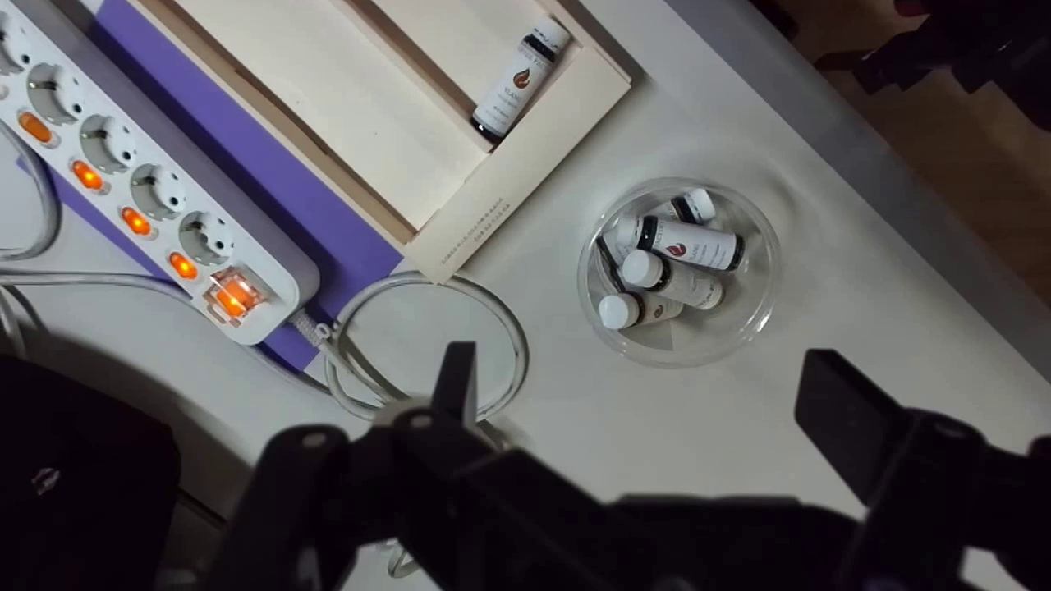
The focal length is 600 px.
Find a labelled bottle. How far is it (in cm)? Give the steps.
Pixel: (695, 245)
Opposite edges: (618, 227), (742, 255)
Size in the image = √((742 - 618)² + (255 - 227)²) = 127 px
Actual size ≈ 7.9 cm
Depth = focal length · actual size / size in the image = 600 · 7.9 / 127 = 37.3 cm
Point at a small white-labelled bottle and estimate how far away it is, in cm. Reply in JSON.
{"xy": [626, 309], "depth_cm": 36.5}
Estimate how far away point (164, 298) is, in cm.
48.1
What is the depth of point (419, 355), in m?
0.474
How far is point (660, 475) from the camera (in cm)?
49.0
